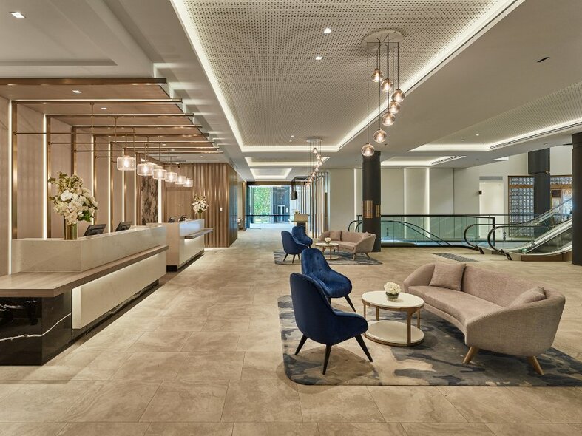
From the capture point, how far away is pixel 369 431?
236cm

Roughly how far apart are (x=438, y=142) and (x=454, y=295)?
8262mm

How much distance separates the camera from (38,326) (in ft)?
11.2

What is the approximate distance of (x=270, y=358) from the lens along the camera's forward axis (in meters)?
3.50

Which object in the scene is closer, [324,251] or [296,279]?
[296,279]

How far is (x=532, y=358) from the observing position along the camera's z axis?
10.4 ft

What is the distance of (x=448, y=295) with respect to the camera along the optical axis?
14.3 ft

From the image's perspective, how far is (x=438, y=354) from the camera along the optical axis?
357 centimetres

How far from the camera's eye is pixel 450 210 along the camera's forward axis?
52.7ft

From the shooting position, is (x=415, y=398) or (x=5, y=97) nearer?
(x=415, y=398)

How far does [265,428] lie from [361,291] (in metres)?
4.13

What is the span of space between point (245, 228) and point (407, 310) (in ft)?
66.7

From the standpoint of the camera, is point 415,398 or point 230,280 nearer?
point 415,398

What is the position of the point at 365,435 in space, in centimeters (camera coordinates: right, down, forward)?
(52, 150, 232)

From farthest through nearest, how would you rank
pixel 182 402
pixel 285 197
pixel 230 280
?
1. pixel 285 197
2. pixel 230 280
3. pixel 182 402

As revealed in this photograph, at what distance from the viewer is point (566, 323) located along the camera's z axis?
179 inches

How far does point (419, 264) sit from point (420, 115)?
4192 mm

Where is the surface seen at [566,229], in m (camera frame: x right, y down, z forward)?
(8.21, 0.34, 10.04)

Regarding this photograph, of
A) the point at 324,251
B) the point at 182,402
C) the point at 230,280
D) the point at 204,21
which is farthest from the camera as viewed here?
the point at 324,251

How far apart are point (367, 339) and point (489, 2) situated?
393 centimetres

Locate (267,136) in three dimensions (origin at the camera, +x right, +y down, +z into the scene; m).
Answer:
(-0.69, -2.39, 9.82)

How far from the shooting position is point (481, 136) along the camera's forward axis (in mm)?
10340

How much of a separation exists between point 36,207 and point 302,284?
5.61 metres
